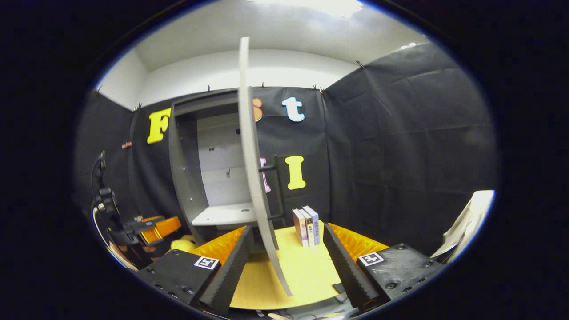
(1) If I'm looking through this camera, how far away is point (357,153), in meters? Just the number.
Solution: 0.943
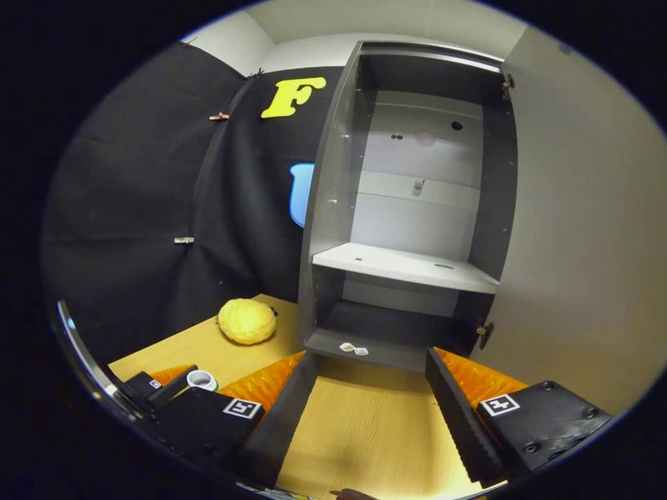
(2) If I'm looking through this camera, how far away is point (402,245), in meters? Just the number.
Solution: 0.577
